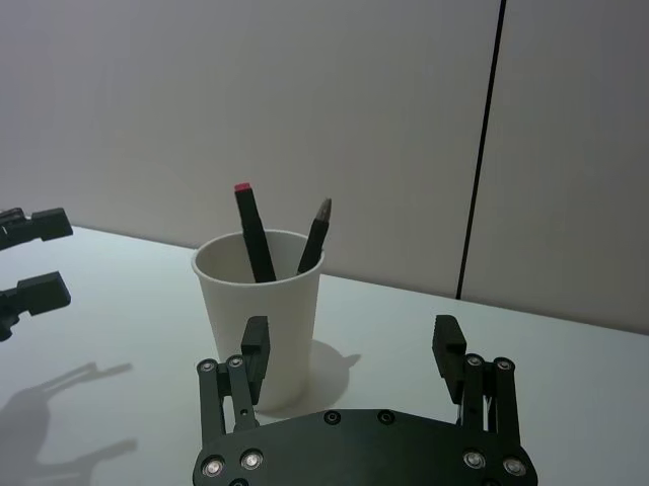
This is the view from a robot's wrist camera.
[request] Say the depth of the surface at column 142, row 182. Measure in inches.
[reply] Maybe 21.3 inches.
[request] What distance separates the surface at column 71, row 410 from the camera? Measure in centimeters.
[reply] The surface at column 71, row 410 sits about 28.8 centimeters away.
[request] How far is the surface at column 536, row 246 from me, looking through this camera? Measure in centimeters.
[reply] Roughly 39.4 centimeters.
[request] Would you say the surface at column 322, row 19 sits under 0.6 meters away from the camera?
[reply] Yes
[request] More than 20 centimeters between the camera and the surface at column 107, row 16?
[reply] Yes
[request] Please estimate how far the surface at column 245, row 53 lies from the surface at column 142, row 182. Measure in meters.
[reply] Roughly 0.236 meters in a straight line.
